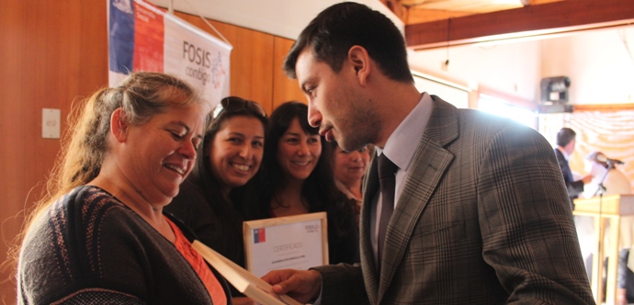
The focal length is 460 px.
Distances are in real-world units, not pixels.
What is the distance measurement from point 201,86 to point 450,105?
189 centimetres

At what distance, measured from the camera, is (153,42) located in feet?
7.55

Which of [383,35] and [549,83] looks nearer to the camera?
[383,35]

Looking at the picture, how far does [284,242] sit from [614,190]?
498 centimetres

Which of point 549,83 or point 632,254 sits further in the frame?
point 549,83

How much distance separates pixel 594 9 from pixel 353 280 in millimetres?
4862

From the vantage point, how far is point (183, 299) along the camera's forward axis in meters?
0.94

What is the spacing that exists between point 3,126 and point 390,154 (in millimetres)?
1885

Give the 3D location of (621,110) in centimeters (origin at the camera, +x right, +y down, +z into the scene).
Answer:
(586, -80, 891)

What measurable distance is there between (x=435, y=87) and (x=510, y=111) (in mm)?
3576

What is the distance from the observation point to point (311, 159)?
7.43 feet

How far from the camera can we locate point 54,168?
87.4 inches

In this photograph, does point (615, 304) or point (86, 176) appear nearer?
point (86, 176)

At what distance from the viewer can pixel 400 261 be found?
992mm

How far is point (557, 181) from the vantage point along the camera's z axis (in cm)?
87

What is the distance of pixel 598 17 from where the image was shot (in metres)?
4.85

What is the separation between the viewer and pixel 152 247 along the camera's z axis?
934 millimetres

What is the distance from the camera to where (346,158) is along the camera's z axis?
269 cm

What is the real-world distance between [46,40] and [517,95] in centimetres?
895

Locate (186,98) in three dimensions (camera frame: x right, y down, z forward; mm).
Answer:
(-329, -136, 1173)

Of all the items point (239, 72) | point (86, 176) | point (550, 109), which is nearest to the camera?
point (86, 176)

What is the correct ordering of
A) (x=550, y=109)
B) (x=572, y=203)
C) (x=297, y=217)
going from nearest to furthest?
(x=297, y=217) < (x=572, y=203) < (x=550, y=109)

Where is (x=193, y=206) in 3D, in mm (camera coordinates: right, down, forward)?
(-485, 211, 1816)
